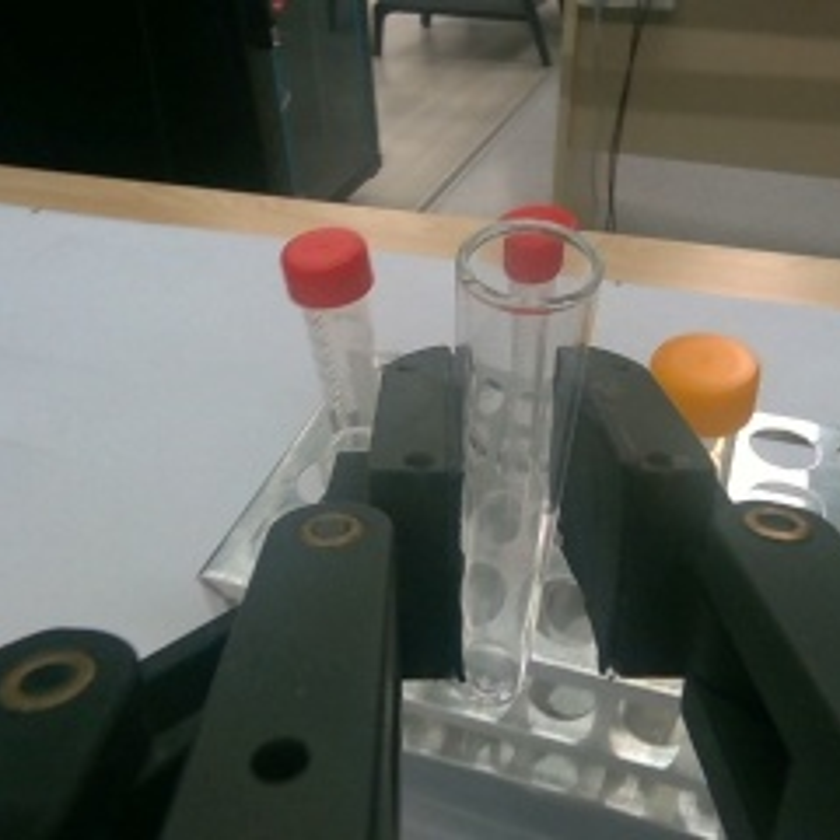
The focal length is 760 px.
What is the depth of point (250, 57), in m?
1.454
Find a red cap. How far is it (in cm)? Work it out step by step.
Location: (323, 257)
Edges: (285, 278), (370, 257)
Span in pixels = √((370 - 285)² + (278 - 257)²) = 88 px
Actual span ≈ 2.0 cm
Depth = focal length · actual span / span in pixels = 760 · 2.0 / 88 = 17.3 cm
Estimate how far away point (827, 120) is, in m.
1.326
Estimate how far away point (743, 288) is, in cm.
45.1
